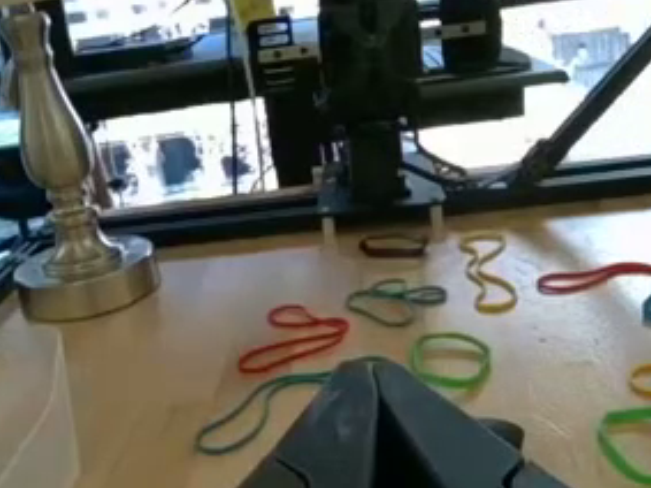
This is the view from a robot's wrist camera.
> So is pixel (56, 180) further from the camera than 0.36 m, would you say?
Yes.
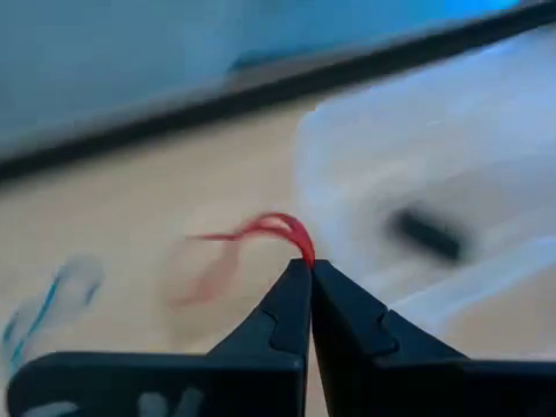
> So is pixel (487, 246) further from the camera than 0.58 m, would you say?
No.
